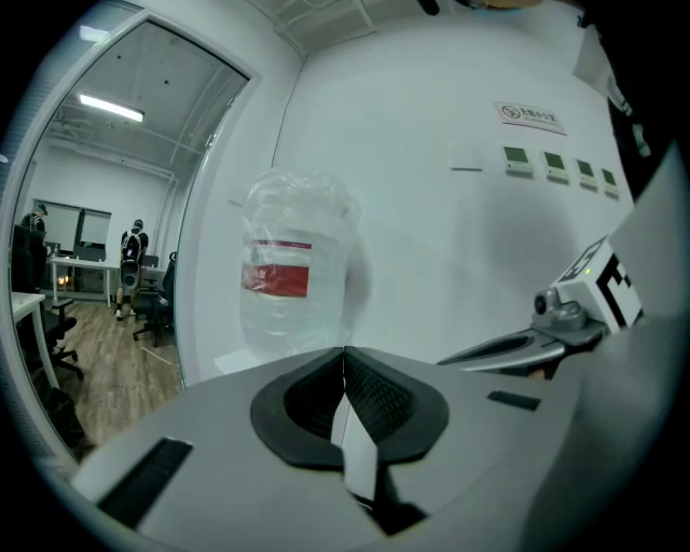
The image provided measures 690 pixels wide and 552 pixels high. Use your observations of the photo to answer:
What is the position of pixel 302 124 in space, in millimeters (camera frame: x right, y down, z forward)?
(-206, -754, 638)

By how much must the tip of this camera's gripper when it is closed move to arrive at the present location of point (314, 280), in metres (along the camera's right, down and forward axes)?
(-0.061, -0.040, 0.186)

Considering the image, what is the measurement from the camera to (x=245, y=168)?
671 millimetres

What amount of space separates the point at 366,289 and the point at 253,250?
29.4 cm

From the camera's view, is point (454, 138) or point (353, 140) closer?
point (454, 138)

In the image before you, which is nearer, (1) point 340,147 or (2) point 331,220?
(2) point 331,220

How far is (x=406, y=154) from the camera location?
404mm

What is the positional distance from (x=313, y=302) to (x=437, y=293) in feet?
0.943

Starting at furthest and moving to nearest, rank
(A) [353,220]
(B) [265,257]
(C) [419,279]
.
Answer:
(C) [419,279] → (A) [353,220] → (B) [265,257]

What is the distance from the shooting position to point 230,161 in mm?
619

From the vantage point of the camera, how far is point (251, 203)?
0.878ft

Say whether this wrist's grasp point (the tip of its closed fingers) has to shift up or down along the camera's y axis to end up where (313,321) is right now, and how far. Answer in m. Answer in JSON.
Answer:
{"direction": "down", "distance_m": 0.039}

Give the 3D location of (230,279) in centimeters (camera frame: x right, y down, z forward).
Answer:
(-52.5, 3.0, 66.9)

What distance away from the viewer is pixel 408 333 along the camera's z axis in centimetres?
38.2

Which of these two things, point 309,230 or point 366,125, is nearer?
point 309,230

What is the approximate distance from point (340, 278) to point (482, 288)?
33.5 cm

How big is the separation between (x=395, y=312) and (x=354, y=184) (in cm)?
40.2

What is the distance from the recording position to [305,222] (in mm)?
276

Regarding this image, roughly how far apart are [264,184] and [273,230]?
3.38 inches

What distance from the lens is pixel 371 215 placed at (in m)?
0.447

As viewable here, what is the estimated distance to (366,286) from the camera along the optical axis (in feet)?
1.453

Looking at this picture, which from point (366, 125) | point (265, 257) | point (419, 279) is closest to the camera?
point (265, 257)

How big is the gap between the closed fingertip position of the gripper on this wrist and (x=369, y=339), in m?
0.349

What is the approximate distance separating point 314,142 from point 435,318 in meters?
0.786

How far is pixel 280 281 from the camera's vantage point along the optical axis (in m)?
0.274

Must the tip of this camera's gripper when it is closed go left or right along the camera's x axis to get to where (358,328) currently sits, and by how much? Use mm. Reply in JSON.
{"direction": "right", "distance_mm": 35}

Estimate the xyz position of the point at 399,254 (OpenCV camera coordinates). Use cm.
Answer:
(14.5, -4.8, 40.5)
